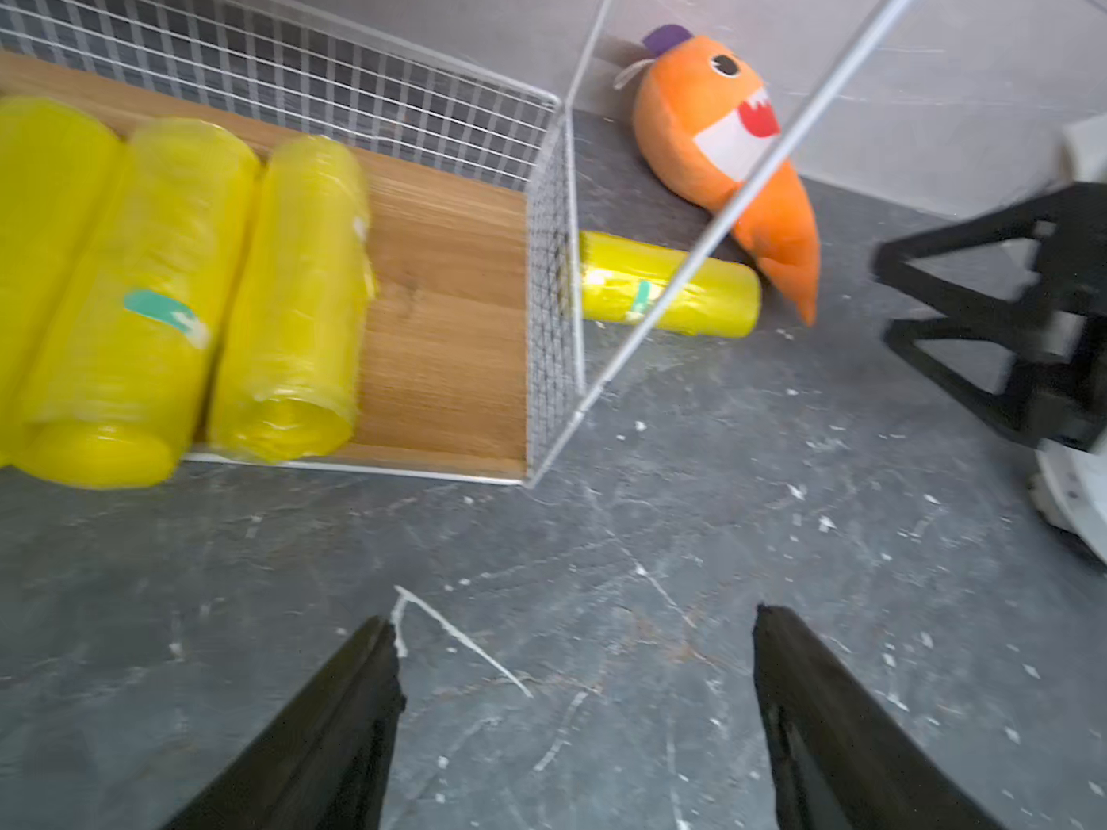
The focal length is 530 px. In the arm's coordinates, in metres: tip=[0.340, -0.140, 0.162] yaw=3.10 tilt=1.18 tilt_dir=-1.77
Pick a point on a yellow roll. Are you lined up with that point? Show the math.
Yellow roll: at (287, 376)
Spot straight below the gripper: (440, 734)
Gap right in the picture ≈ -0.080 m
Gap up in the picture ≈ 0.090 m
Picture right, in the arm's axes = (cos(yaw), sin(yaw)) = (cos(3.10), sin(3.10)) = (-0.999, 0.042)
Picture up, in the arm's axes = (-sin(yaw), cos(yaw)) = (-0.042, -0.999)
Move = gap right × picture right + gap up × picture up = -0.080 × (-0.999, 0.042) + 0.090 × (-0.042, -0.999) = (0.076, -0.093) m
Goal = tip + move = (0.340, -0.140) + (0.076, -0.093) = (0.416, -0.233) m
Length of the move = √(0.076² + (-0.093)²) = 0.120 m
Lined up (within 0.02 m)? 0.120 ≥ 0.02, so no
